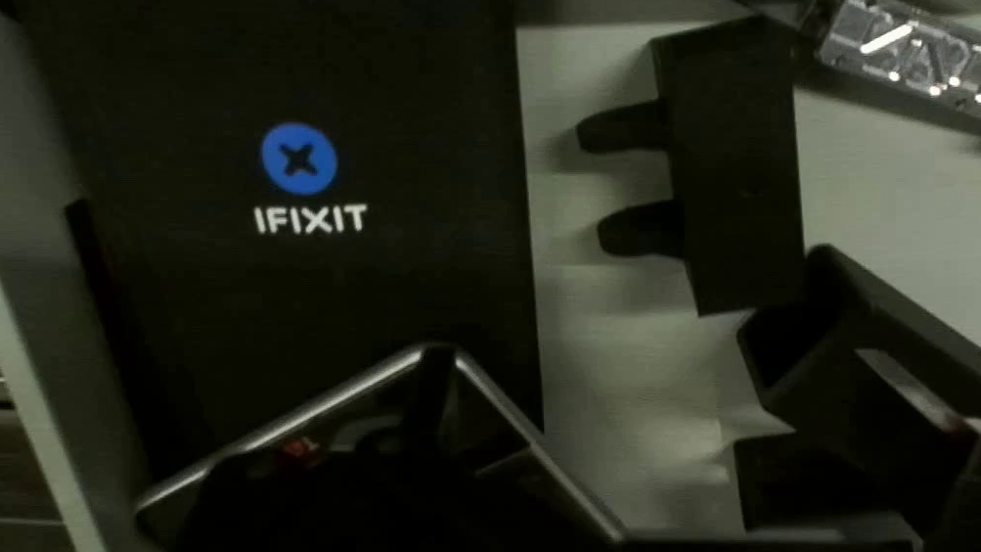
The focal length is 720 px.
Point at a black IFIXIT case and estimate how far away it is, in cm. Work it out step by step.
Pixel: (297, 309)
Edges: (84, 187), (522, 157)
Size in the image = √((522 − 84)² + (187 − 157)²) = 439 px
Physical size ≈ 12.6 cm
Distance = focal length × physical size ÷ size in the image = 720 × 12.6 ÷ 439 = 20.7 cm
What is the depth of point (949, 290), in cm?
23.7
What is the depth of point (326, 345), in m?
0.231
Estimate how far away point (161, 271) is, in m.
0.220
